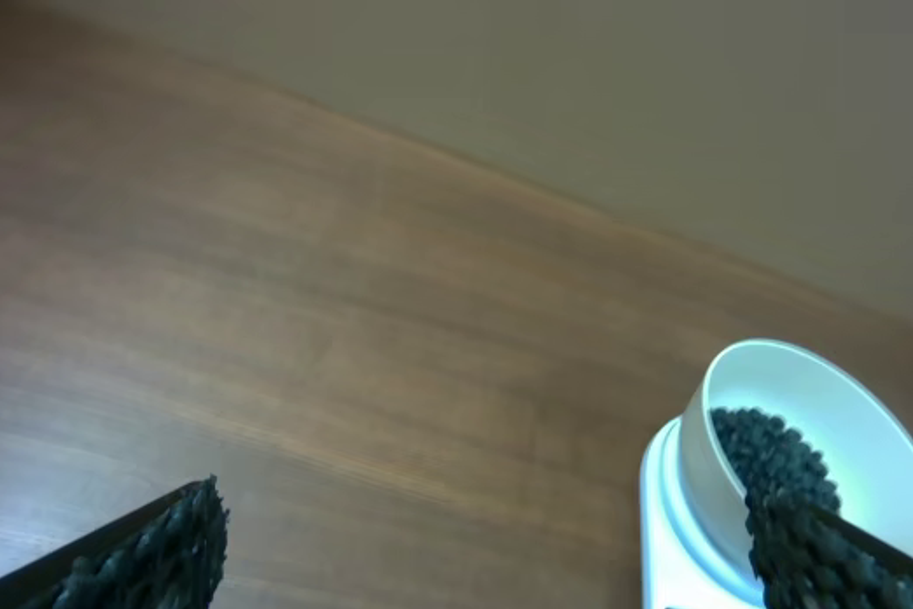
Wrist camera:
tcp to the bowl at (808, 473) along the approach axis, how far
23.3 centimetres or so.

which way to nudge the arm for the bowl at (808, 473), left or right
From what I can see, right.

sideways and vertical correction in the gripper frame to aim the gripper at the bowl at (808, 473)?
Shift 21.3 centimetres right and 19.8 centimetres down.

